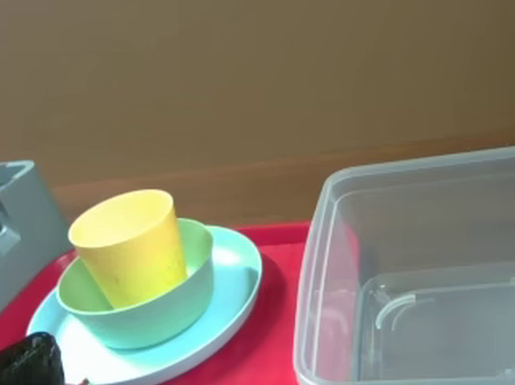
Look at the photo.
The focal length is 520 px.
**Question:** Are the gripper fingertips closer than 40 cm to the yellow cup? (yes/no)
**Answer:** Yes.

